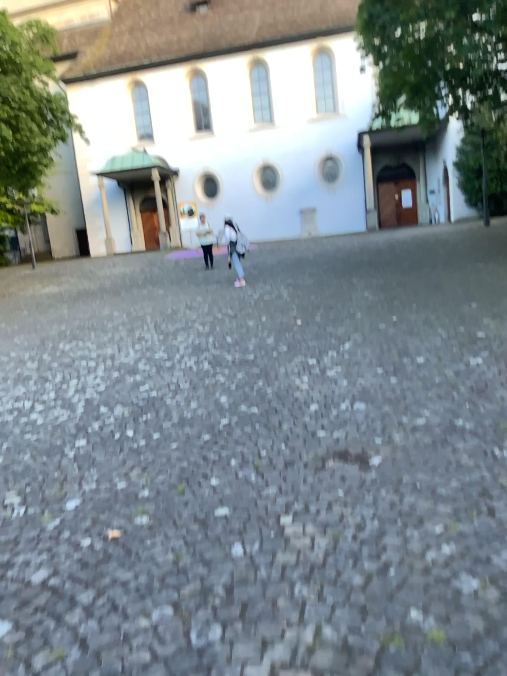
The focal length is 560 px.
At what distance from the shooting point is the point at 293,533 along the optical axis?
103 inches

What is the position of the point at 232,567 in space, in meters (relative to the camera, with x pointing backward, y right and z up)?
(-2.38, -0.09, -1.01)

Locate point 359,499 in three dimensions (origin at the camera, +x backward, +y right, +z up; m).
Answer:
(-2.90, 0.56, -0.88)

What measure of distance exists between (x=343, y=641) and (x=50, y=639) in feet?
3.49

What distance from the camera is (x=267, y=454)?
12.0 ft

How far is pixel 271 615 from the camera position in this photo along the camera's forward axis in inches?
80.1

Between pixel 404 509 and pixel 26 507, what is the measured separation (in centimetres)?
214

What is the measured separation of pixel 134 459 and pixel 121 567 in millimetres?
1398

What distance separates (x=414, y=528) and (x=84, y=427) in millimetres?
3034

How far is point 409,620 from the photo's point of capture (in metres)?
1.92

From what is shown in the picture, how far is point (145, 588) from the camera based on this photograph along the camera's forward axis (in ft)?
7.50

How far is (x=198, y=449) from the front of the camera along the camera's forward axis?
3.90 metres

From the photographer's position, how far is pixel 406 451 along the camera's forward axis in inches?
136

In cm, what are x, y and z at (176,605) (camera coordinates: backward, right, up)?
(-216, -29, -106)

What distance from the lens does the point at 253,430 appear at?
4137 millimetres

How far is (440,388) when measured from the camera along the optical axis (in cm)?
451
